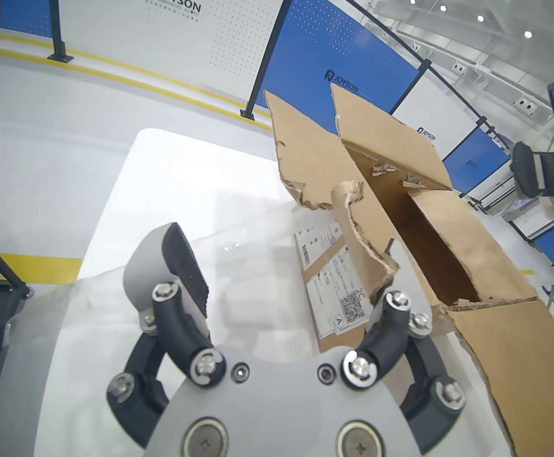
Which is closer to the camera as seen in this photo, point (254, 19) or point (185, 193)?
point (185, 193)

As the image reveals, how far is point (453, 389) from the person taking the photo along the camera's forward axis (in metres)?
0.059

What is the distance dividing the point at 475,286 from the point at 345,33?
2128 mm

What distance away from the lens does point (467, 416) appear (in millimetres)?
285

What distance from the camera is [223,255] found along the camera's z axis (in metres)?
0.280

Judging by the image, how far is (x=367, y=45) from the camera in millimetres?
1655

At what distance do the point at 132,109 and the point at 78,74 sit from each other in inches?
19.16

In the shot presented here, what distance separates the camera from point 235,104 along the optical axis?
1936 mm

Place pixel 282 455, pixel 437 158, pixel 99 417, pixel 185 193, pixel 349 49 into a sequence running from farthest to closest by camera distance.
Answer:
pixel 349 49 → pixel 437 158 → pixel 185 193 → pixel 99 417 → pixel 282 455

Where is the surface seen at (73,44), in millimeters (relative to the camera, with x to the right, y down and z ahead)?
(-1586, -1398, 1368)

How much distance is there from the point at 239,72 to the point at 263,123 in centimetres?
46.8

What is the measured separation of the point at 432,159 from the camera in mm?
402

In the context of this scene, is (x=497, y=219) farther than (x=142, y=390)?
Yes

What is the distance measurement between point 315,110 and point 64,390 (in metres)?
2.382

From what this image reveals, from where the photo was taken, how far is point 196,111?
65.92 inches

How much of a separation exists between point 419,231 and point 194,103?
196.1 cm

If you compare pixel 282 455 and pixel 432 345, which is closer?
pixel 282 455

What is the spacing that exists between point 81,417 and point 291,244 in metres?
0.290

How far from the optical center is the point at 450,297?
1.201 feet

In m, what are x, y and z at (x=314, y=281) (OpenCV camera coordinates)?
(0.045, 0.074, 0.287)

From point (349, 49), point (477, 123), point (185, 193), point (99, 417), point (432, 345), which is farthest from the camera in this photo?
point (477, 123)

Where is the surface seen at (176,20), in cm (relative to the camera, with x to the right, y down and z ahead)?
(-77.3, -151.3, 138.5)

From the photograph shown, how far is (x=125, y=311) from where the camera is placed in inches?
7.48
